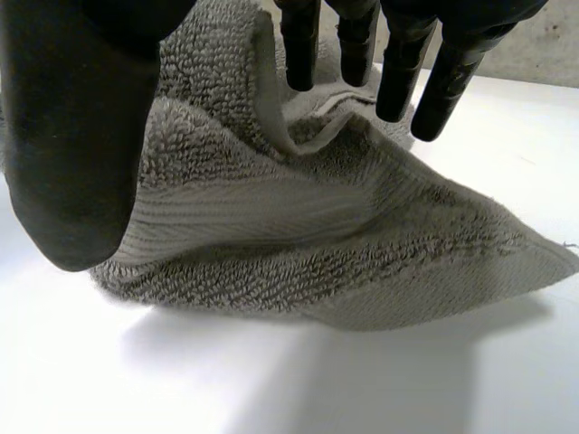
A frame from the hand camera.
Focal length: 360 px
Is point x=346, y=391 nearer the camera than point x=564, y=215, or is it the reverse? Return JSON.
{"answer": "point x=346, y=391"}
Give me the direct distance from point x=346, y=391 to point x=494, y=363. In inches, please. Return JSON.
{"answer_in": 2.2}
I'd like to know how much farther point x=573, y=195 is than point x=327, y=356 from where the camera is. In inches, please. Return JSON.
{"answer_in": 4.1}
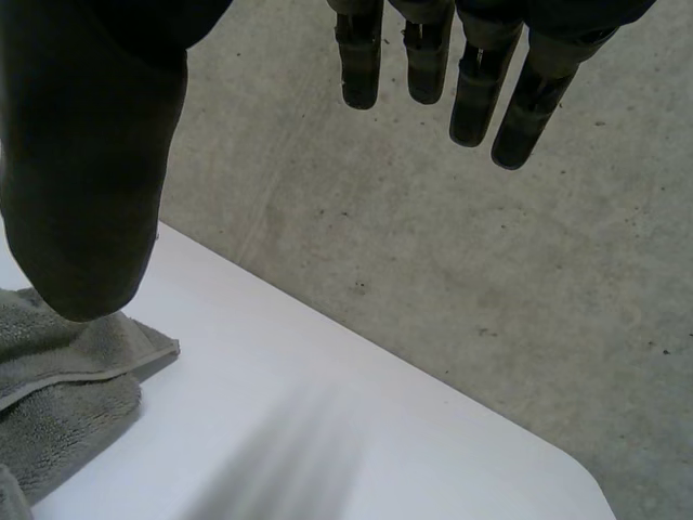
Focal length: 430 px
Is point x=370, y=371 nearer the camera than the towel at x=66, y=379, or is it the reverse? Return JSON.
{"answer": "towel at x=66, y=379"}
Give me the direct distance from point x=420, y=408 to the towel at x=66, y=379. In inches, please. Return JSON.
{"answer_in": 16.5}
